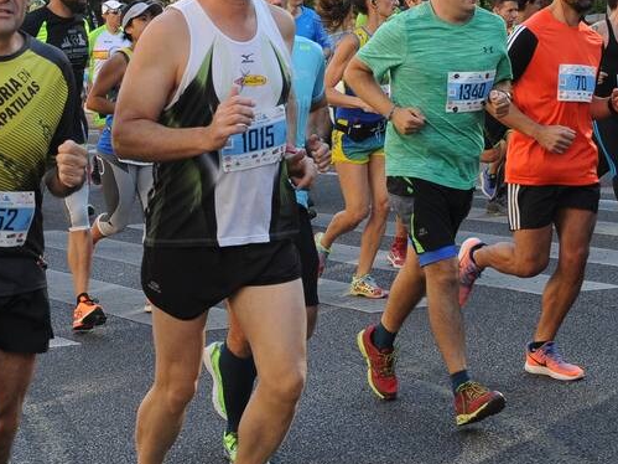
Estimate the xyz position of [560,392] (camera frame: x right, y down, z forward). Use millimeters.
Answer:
(1075, 687, 6913)

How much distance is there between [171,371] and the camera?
4.57m

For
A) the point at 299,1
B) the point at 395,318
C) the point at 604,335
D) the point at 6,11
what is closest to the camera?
the point at 6,11

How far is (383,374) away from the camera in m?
6.76

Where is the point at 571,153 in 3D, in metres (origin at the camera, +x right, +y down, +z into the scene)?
(1.15, -0.35, 6.99)

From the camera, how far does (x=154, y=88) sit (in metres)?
4.49

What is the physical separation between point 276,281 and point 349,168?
5781mm

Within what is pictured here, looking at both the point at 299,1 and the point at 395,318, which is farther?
the point at 299,1

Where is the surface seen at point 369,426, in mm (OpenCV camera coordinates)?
(237, 770, 6334)

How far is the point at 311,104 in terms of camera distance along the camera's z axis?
577 cm

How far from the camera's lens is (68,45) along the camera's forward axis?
9.26m

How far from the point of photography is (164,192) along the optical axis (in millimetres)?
4578

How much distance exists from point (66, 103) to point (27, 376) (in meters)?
0.81

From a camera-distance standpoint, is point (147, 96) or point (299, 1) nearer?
point (147, 96)

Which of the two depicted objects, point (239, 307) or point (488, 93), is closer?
point (239, 307)

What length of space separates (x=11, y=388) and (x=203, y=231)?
0.71m

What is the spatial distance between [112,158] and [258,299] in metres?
4.67

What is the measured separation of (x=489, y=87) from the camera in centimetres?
692

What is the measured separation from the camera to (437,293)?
638 cm

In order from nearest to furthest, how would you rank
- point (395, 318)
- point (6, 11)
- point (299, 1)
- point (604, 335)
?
point (6, 11) → point (395, 318) → point (604, 335) → point (299, 1)

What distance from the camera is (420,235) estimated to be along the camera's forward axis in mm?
6509

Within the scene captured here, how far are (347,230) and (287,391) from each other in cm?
590

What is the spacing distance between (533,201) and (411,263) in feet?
2.48
